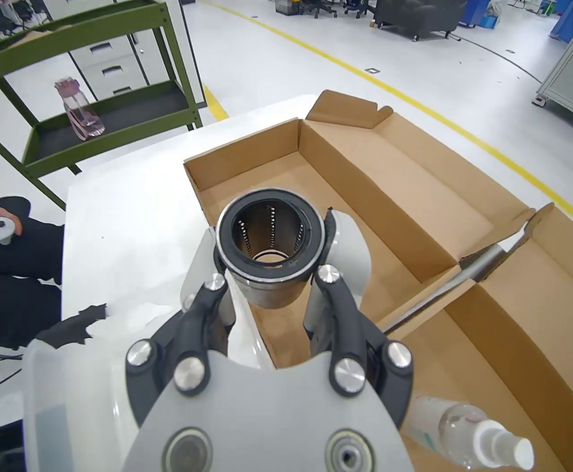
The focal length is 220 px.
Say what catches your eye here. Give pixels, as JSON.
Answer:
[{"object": "green shelf cart", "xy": [90, 103]}, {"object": "small clear spray bottle", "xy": [465, 431]}, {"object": "dark metal cylindrical bearing", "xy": [269, 249]}]

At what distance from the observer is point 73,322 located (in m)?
0.173

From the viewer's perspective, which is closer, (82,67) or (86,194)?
(86,194)

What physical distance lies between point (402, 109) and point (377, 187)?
5.643ft

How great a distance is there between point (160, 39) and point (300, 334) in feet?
4.143

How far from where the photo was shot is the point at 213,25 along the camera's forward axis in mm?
3199

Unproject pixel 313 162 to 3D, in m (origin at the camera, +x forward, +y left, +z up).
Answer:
(0.382, -0.061, 0.112)

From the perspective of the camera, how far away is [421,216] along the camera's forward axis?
0.817 ft

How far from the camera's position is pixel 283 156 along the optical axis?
40.8 centimetres

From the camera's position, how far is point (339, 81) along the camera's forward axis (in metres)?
1.862

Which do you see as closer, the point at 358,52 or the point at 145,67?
the point at 145,67

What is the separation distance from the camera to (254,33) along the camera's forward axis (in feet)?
9.254

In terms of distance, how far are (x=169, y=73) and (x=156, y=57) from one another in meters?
0.732

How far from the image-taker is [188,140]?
464 millimetres

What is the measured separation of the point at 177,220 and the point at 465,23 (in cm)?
482.8

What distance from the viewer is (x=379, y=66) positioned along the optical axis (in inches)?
79.08

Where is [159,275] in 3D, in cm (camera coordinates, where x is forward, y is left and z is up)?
(29.9, 16.9, -7.2)

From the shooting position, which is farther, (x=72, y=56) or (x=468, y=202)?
(x=72, y=56)
